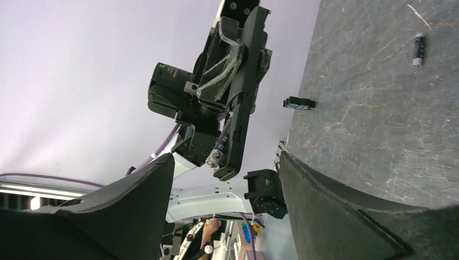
[INFO] L/R of the loose battery at pixel (x=417, y=49) w.r.t. gripper: Right
[INFO] gripper tip distance to the remote control at pixel (x=242, y=105): 0.037 metres
[INFO] fingertips to the loose battery at pixel (x=417, y=49) along approach axis: 0.191 metres
